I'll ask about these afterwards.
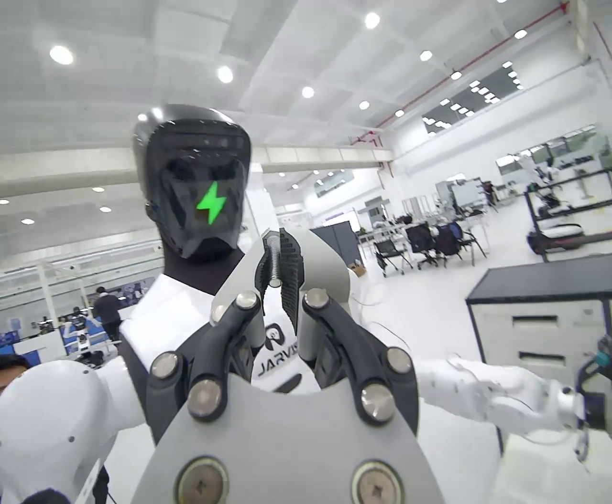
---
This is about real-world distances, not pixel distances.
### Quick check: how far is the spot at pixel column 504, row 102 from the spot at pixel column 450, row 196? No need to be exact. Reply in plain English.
Straight-line distance, the spot at pixel column 504, row 102 to the spot at pixel column 450, row 196: 2.3 metres.

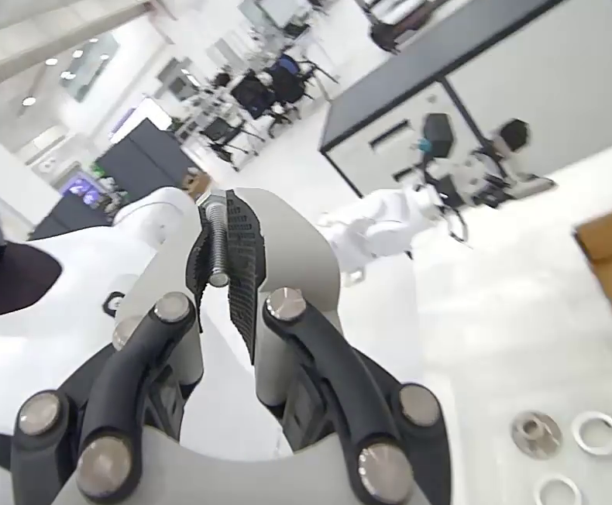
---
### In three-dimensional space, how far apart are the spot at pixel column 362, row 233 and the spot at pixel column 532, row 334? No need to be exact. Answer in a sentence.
Between the spot at pixel column 362, row 233 and the spot at pixel column 532, row 334, the distance is 0.3 metres.

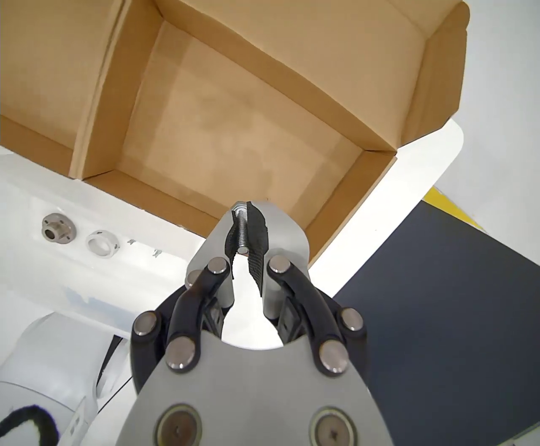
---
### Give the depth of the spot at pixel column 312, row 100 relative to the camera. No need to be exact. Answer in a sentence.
The camera's distance to the spot at pixel column 312, row 100 comes out to 0.2 metres.

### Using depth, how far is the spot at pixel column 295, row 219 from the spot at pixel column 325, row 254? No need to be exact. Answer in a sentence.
The spot at pixel column 325, row 254 lies at a distance from the spot at pixel column 295, row 219 of about 0.1 metres.

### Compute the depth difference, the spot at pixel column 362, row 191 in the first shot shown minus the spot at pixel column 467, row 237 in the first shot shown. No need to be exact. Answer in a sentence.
The spot at pixel column 362, row 191 in the first shot shown is more remote from the camera than the spot at pixel column 467, row 237 in the first shot shown by 3.1 metres.

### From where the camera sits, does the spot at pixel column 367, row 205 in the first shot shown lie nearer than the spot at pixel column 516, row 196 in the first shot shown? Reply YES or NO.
NO.

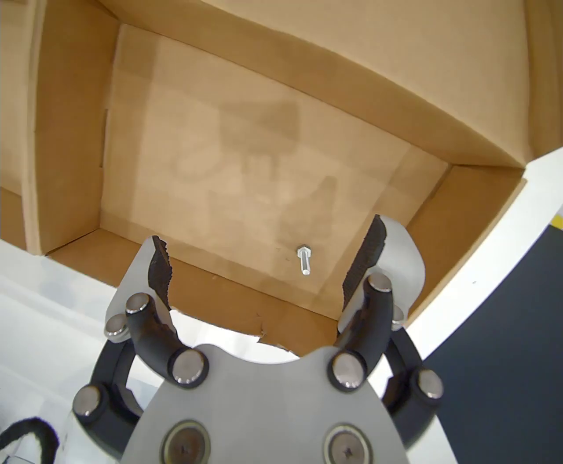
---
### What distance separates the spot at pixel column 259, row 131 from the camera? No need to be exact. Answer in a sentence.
The estimated depth of the spot at pixel column 259, row 131 from the camera is 0.2 metres.

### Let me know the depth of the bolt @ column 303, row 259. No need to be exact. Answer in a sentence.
The camera's distance to the bolt @ column 303, row 259 comes out to 0.2 metres.

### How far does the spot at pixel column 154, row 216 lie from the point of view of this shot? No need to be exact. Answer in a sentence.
The distance from the camera to the spot at pixel column 154, row 216 is 0.2 metres.

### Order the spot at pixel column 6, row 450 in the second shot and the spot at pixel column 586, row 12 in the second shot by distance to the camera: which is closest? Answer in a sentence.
Of the spot at pixel column 6, row 450 in the second shot and the spot at pixel column 586, row 12 in the second shot, nearest the camera position is the spot at pixel column 6, row 450 in the second shot.

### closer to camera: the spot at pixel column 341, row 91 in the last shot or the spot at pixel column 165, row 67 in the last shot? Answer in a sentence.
Of the two, the spot at pixel column 341, row 91 in the last shot and the spot at pixel column 165, row 67 in the last shot, the one nearest the camera is the spot at pixel column 341, row 91 in the last shot.

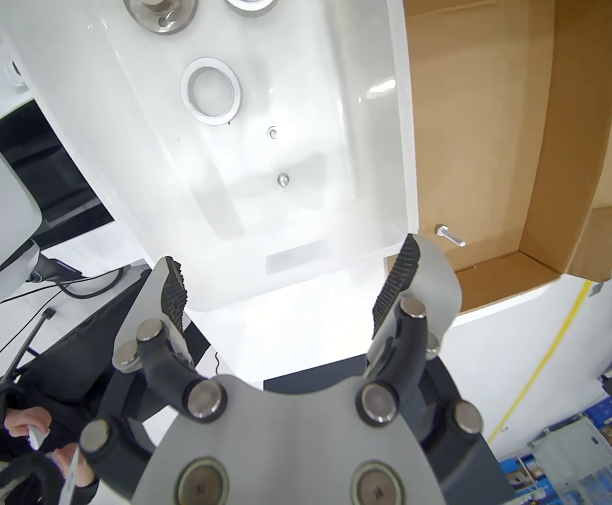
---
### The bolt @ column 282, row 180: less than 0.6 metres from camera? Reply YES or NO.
YES.

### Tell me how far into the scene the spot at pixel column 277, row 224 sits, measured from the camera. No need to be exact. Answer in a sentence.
The distance from the camera to the spot at pixel column 277, row 224 is 0.3 metres.

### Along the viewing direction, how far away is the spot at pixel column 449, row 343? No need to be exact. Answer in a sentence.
From where the picture was taken, the spot at pixel column 449, row 343 is about 1.7 metres away.

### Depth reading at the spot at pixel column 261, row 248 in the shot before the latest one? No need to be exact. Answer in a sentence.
From the look of it, the spot at pixel column 261, row 248 in the shot before the latest one is 0.2 metres from the camera.

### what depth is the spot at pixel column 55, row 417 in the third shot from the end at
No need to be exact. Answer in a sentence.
The distance from the camera to the spot at pixel column 55, row 417 in the third shot from the end is 0.3 metres.

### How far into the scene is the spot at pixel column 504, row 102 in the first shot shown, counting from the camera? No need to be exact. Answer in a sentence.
The picture puts the spot at pixel column 504, row 102 in the first shot shown at a depth of 4.0 metres.

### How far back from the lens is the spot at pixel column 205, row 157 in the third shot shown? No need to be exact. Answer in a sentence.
The estimated depth of the spot at pixel column 205, row 157 in the third shot shown from the camera is 0.3 metres.

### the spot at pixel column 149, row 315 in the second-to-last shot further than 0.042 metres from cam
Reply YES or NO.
YES.

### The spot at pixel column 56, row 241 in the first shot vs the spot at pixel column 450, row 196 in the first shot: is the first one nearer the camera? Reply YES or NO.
NO.

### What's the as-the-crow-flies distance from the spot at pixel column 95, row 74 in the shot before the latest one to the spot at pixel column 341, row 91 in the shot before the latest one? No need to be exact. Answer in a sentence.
The distance of the spot at pixel column 95, row 74 in the shot before the latest one from the spot at pixel column 341, row 91 in the shot before the latest one is about 0.2 metres.

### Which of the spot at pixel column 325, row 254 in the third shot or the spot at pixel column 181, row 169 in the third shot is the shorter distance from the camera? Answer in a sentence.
Out of the spot at pixel column 325, row 254 in the third shot and the spot at pixel column 181, row 169 in the third shot, closest to the camera is the spot at pixel column 181, row 169 in the third shot.

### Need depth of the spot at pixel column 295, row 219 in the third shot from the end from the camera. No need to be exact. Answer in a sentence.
The distance from the camera to the spot at pixel column 295, row 219 in the third shot from the end is 0.3 metres.

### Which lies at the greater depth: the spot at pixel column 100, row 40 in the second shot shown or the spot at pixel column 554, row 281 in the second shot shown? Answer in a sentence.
Of the spot at pixel column 100, row 40 in the second shot shown and the spot at pixel column 554, row 281 in the second shot shown, the one sitting further away is the spot at pixel column 100, row 40 in the second shot shown.

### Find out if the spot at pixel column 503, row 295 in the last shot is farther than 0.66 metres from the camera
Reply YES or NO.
NO.

